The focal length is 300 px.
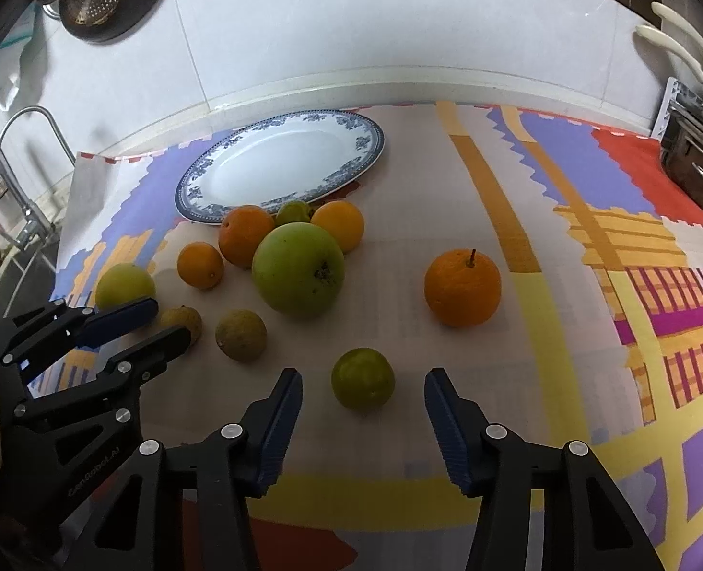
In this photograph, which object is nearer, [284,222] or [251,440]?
[251,440]

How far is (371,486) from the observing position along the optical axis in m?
0.109

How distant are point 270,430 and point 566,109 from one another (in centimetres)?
48.3

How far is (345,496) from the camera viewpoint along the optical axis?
0.352ft

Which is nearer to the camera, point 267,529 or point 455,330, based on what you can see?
point 267,529

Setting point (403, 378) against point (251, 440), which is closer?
point (251, 440)

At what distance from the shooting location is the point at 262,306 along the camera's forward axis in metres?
0.174

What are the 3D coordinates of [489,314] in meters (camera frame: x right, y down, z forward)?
(0.069, 0.014, 0.135)

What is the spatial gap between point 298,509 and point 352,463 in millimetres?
35

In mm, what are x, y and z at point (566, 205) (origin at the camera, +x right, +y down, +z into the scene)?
(185, -72, 200)

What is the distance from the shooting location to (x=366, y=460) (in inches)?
4.58

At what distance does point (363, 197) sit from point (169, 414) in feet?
0.672

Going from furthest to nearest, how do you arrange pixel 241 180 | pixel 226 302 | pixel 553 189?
1. pixel 241 180
2. pixel 553 189
3. pixel 226 302

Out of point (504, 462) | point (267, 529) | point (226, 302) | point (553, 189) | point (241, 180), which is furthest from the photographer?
point (241, 180)

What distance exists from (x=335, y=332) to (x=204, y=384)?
82 millimetres

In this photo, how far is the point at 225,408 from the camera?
138 mm

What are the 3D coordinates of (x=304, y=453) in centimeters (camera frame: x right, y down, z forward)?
(-2.3, 7.8, 12.1)

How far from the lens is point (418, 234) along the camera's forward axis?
194 mm

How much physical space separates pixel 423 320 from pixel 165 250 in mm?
222

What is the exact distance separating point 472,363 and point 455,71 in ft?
1.162

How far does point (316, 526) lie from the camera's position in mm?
99

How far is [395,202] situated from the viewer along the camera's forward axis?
0.712 ft

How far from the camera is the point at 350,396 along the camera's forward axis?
4.74 inches
